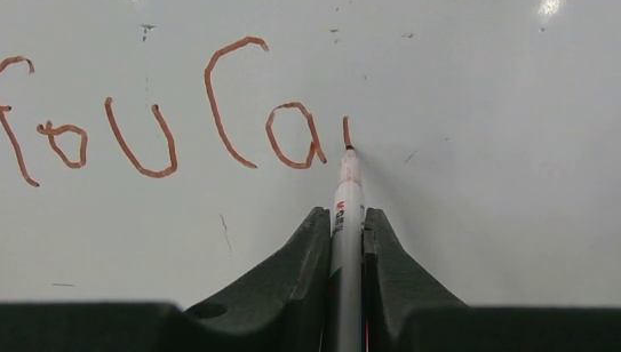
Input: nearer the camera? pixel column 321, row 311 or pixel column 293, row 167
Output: pixel column 321, row 311
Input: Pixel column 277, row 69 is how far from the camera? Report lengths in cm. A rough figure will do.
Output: 19 cm
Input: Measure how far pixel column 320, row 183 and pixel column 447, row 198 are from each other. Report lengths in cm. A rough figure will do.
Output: 5 cm
